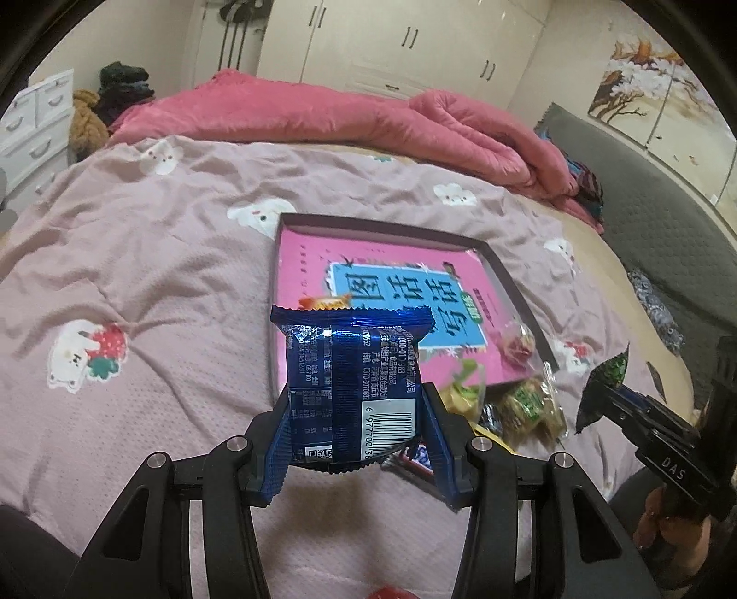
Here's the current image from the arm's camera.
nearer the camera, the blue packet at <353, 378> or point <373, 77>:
the blue packet at <353, 378>
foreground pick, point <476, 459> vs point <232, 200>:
point <476, 459>
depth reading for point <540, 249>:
18.7 inches
